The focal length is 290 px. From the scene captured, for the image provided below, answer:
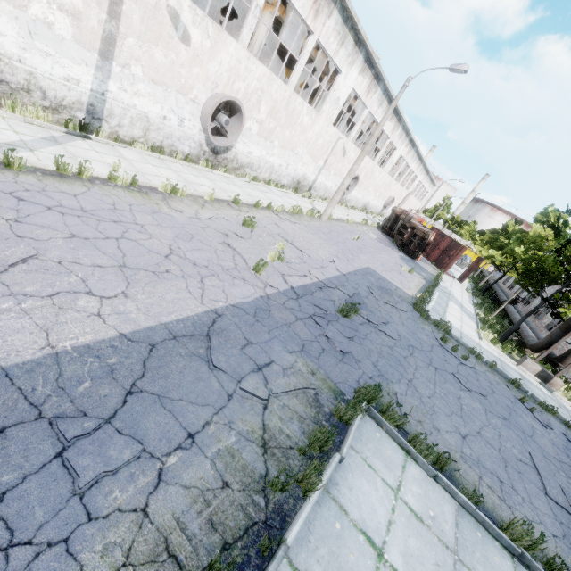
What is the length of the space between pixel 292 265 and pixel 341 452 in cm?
638

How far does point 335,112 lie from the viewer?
66.3ft

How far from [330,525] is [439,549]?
1841 millimetres

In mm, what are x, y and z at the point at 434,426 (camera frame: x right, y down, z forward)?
(3321, 3161, 6383)

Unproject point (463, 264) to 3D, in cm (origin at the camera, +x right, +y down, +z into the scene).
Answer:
(2716, -320, 4356)

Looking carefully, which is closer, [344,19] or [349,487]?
[349,487]

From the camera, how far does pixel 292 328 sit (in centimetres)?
671

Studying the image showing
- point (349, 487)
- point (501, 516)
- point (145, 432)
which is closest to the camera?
point (145, 432)

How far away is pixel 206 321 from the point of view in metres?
5.42

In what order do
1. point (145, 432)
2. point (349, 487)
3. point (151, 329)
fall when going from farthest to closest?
point (151, 329)
point (349, 487)
point (145, 432)

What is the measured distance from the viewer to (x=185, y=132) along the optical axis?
42.7 feet

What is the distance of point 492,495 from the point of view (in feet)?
18.1

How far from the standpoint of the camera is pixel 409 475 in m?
4.86

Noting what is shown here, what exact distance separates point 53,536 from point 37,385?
1.52 metres

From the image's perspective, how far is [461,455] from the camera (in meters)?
6.05

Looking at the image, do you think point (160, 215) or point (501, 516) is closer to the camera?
point (501, 516)

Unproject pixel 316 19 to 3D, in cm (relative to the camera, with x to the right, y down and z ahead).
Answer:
(153, -1321, 1416)

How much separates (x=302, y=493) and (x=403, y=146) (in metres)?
38.5

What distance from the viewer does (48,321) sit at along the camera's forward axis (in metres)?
3.85

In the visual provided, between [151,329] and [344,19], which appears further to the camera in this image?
[344,19]

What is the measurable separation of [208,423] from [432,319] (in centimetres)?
1186

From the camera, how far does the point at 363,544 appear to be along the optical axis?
3.57 m

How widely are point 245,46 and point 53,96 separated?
26.1ft
